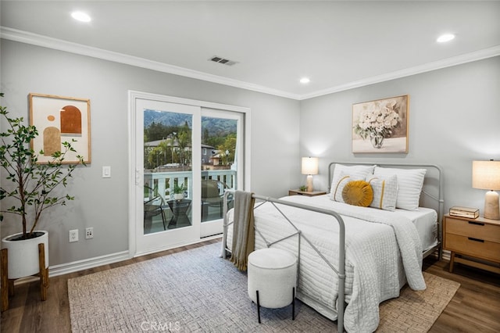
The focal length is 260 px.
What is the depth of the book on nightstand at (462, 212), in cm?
285.2
